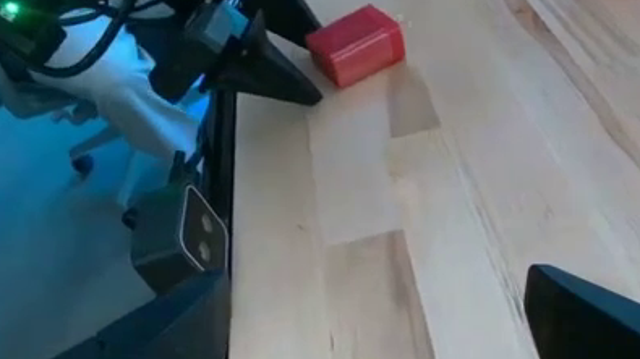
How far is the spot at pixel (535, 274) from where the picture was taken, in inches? ~4.0 inches
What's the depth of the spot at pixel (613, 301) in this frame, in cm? ~8.3 centimetres
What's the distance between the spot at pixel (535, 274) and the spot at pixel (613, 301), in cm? ~2.0 centimetres
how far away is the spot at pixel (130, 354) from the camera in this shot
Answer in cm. ~6.7 centimetres
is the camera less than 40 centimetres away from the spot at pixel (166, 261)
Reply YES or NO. YES
